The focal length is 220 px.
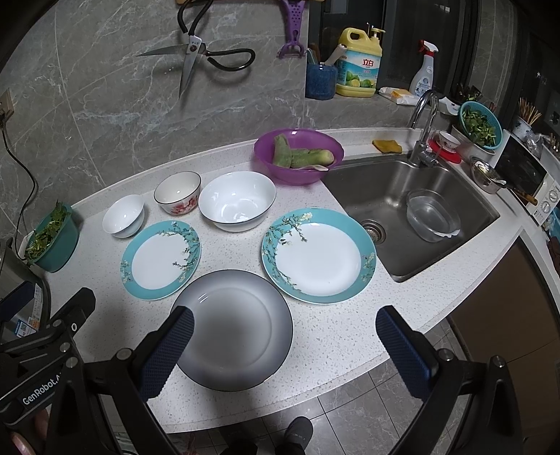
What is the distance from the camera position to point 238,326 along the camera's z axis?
34.2 centimetres

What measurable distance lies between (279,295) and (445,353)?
1.081 feet

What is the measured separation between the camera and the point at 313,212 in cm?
49.2

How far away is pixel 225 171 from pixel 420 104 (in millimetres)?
657

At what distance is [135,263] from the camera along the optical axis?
41.7 centimetres

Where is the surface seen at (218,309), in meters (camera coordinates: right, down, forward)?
(-0.108, 0.144, 0.360)

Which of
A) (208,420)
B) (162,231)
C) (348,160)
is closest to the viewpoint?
(208,420)

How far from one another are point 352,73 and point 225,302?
783 millimetres

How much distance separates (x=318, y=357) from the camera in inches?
12.15

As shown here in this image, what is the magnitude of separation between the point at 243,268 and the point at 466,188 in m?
0.998

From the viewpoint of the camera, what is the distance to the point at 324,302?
0.356m

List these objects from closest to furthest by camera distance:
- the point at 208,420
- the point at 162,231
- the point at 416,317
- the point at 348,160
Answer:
the point at 208,420
the point at 416,317
the point at 162,231
the point at 348,160

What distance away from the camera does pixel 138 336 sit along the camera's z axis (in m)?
0.313

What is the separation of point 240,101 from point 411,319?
0.676 meters

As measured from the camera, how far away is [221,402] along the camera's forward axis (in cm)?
25.4

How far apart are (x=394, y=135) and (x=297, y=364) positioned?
943 mm

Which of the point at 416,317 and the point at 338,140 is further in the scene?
the point at 338,140

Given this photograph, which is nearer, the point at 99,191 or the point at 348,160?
the point at 99,191

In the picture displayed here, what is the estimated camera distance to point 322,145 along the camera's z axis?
0.634 meters

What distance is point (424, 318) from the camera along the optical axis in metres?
0.344

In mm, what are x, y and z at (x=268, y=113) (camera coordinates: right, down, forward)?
(-33, -346, 606)

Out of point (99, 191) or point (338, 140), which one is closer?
point (99, 191)

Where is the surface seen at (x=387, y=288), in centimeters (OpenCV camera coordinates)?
(21.5, 11.9, 39.1)
